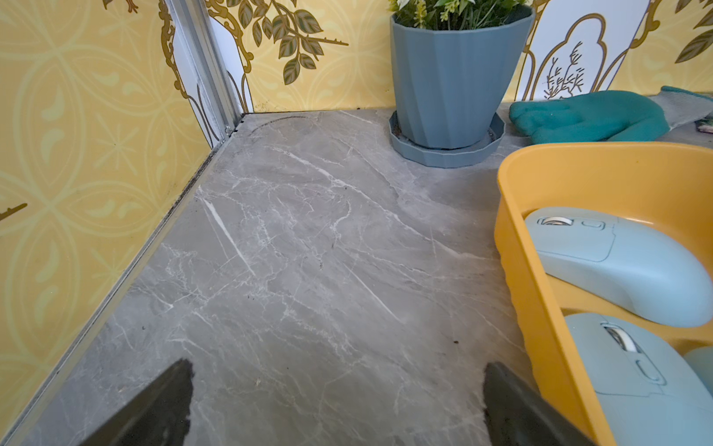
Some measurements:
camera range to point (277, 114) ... 0.465 m.
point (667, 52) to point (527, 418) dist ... 0.561 m.
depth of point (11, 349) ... 0.219 m.
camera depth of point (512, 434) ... 0.086 m.
